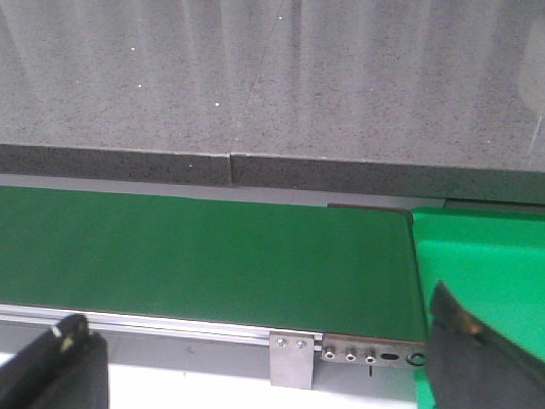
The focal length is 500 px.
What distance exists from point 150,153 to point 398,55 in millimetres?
398

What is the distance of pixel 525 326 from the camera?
0.464 meters

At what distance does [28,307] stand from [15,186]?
0.569 ft

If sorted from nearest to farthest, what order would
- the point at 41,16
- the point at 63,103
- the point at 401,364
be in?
the point at 401,364 → the point at 63,103 → the point at 41,16

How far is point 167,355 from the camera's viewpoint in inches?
17.31

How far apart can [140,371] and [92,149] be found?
240 millimetres

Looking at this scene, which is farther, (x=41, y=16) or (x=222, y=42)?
(x=41, y=16)

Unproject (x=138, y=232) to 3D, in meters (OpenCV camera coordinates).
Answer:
(-0.123, 0.026, 0.458)

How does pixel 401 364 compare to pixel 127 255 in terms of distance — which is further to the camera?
pixel 127 255

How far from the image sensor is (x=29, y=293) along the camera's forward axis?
15.74 inches

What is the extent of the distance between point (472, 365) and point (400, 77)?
620 millimetres

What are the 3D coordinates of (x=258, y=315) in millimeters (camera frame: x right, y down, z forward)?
(-11, 85, 385)

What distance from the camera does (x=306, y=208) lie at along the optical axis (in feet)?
1.585

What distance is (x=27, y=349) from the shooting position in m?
0.093

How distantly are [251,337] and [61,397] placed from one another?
296 mm

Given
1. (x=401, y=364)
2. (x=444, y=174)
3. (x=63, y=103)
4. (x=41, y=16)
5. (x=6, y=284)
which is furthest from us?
(x=41, y=16)

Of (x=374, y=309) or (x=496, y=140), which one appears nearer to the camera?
(x=374, y=309)

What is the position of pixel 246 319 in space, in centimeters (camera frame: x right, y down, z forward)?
(-1.9, 8.7, 38.2)

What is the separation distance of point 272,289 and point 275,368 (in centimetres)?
6.2

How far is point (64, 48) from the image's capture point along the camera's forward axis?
30.01 inches

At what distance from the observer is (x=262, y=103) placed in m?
0.612

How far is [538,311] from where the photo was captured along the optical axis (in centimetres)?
47.8

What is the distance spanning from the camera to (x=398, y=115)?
58.5 centimetres
